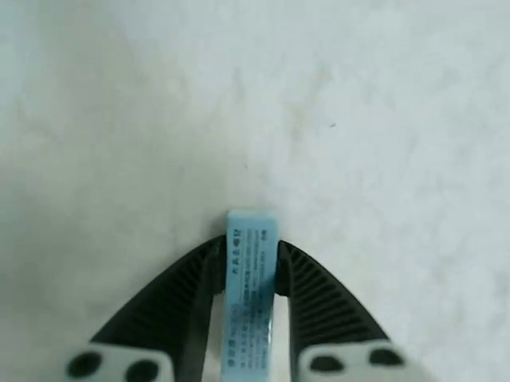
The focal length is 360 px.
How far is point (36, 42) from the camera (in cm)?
12.5
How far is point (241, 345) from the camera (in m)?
0.122
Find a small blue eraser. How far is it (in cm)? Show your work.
Location: (251, 295)
Edges: (225, 295), (273, 298)
Apparent size = √((273 − 225)² + (298 − 295)²) = 48 px
True size ≈ 1.6 cm
Distance = focal length × true size / apparent size = 360 × 1.6 / 48 = 12.0 cm
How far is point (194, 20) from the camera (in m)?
0.123
